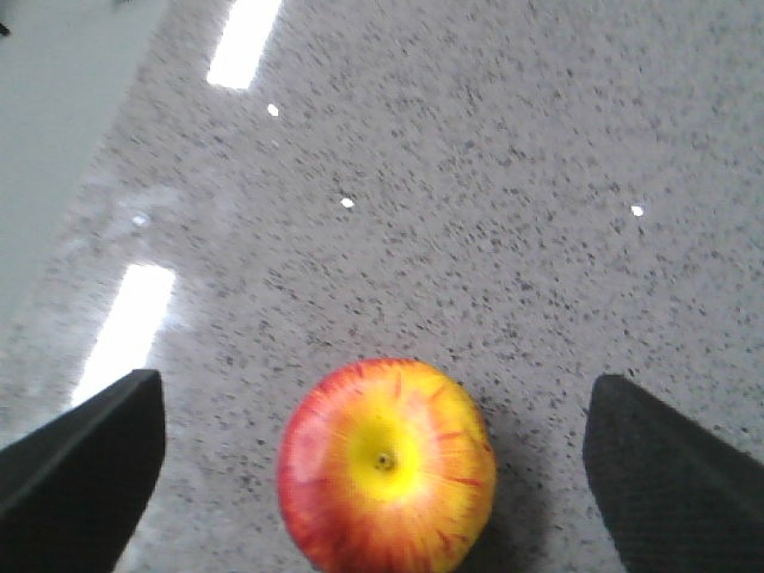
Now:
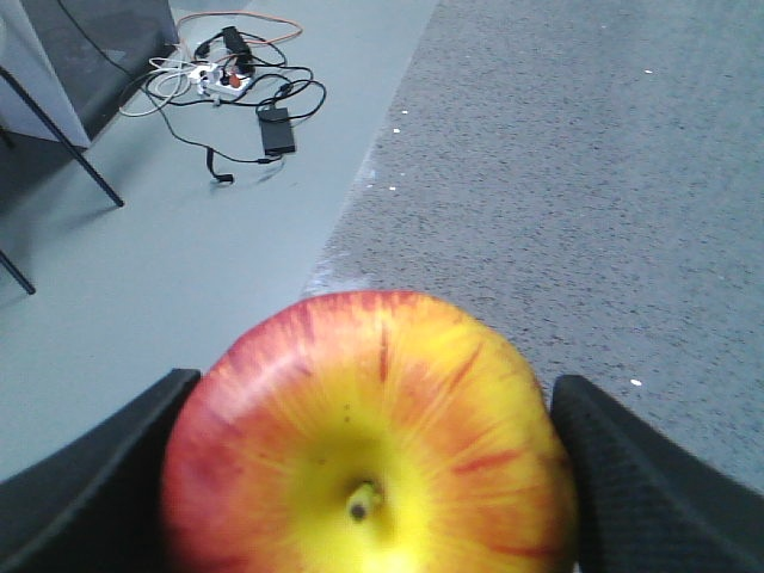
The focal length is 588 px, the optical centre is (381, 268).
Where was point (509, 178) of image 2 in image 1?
out of view
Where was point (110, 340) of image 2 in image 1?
[16, 193]
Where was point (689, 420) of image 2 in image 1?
[717, 262]
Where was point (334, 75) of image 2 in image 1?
out of view
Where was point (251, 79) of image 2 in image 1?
out of view
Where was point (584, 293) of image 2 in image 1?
[561, 75]
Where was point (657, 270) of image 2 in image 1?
[673, 30]
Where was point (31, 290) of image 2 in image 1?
out of view
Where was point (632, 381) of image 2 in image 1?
[631, 209]
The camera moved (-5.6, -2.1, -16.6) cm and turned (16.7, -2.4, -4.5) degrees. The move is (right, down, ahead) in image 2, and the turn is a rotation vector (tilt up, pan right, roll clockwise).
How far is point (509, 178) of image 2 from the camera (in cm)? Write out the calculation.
In image 1: out of view, so can't triangulate
Depth by eye ≈ 57.7 cm
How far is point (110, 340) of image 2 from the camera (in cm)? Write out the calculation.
In image 1: (16, 193)
Lens distortion: small
Without the rotation = (16, 193) rotated by (-16.7, 2.4, 4.5) degrees = (50, 338)
Disparity in x = 50 − 110 = -60 px
Pixels from centre = 50 − 381 = -331 px
Depth = (focal length × move right − pixels from centre × move ahead) / disparity = (588 × (-5.6) − (-331) × (-16.6)) / (-60) = (-3292.8 − 5494.6) / (-60) = -8787.4 / (-60) = 146.5 cm
